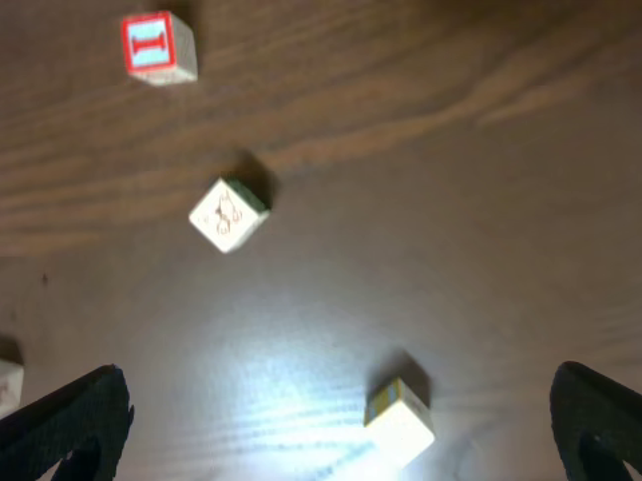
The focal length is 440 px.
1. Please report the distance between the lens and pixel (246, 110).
about 26.7cm
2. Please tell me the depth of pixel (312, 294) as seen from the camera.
about 27.7cm
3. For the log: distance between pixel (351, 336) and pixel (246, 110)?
about 15.6cm
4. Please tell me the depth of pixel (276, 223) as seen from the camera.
about 27.4cm
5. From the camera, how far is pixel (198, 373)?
about 29.5cm
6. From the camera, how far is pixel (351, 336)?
about 27.7cm
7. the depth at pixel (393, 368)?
about 27.6cm
